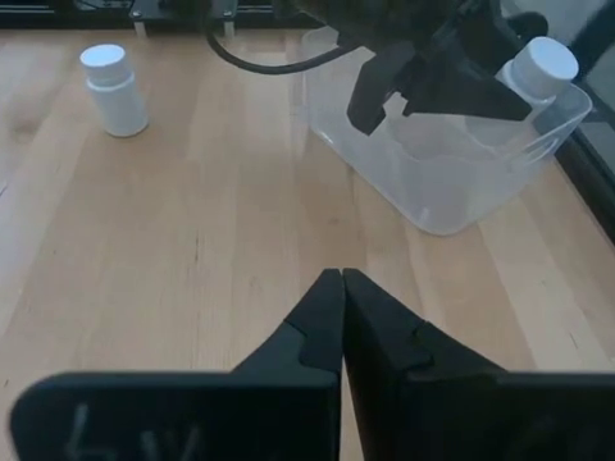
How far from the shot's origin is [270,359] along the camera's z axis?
6.4 cm

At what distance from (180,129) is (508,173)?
0.286 metres

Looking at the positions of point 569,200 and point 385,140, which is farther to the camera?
point 569,200

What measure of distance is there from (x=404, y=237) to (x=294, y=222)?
3.34 inches

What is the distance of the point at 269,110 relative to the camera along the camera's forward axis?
0.419 meters

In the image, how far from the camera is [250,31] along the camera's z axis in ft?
1.735

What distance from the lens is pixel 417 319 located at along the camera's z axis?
7.9 centimetres

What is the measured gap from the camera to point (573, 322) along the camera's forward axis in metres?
0.278

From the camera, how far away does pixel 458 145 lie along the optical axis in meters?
0.291

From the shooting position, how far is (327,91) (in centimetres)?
36.6

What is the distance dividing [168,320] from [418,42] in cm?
23.8

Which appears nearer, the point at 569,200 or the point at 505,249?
the point at 505,249

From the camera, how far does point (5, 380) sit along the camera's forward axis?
0.237 meters

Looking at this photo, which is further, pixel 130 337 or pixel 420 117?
pixel 420 117

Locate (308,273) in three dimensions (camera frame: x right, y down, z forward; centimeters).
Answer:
(0.0, 3.0, 29.5)

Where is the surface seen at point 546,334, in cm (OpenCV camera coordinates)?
(15.5, 6.8, 27.2)

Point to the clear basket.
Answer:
(442, 173)

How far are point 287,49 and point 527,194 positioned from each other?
1.038 feet
